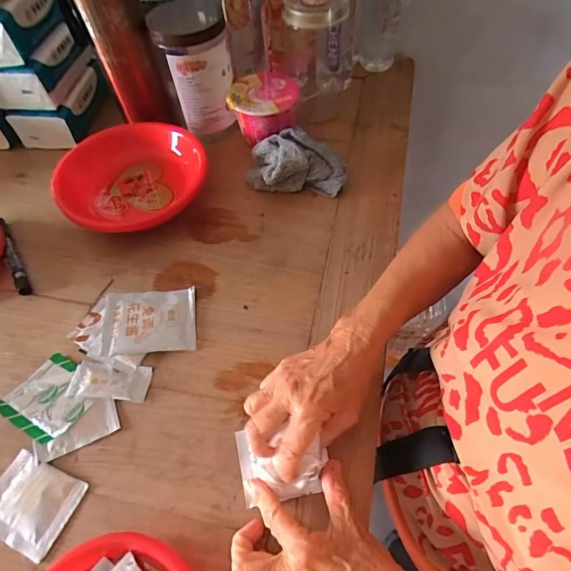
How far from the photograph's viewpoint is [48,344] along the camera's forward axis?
42.4 centimetres

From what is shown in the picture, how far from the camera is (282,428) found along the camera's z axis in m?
0.315

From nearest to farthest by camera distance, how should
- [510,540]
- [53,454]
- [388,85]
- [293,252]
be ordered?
1. [510,540]
2. [53,454]
3. [293,252]
4. [388,85]

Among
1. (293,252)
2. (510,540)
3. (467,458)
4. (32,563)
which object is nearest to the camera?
(510,540)

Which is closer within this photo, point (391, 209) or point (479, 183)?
point (479, 183)

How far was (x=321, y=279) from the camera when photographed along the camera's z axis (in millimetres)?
455

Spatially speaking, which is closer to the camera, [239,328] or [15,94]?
[239,328]

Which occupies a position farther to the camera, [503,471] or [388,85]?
[388,85]

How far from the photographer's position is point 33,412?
14.83 inches

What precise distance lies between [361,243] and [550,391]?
293 mm

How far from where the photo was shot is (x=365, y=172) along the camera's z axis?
55.0 centimetres

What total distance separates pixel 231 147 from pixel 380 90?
292 millimetres

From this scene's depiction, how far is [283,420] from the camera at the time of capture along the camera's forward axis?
31.2 cm

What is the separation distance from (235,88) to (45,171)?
29.7 cm

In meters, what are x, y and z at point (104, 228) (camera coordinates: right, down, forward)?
(-0.212, -0.065, 0.463)

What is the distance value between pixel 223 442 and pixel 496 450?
23.1 cm

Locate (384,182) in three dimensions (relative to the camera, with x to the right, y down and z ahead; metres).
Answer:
(0.137, -0.141, 0.541)

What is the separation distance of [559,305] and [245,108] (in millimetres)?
457

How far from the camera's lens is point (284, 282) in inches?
18.06

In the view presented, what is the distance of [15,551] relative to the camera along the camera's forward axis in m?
0.318

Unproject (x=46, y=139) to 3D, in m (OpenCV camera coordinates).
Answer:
(-0.354, -0.215, 0.593)

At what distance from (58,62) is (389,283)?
53.0 centimetres

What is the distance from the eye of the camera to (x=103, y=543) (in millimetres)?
306
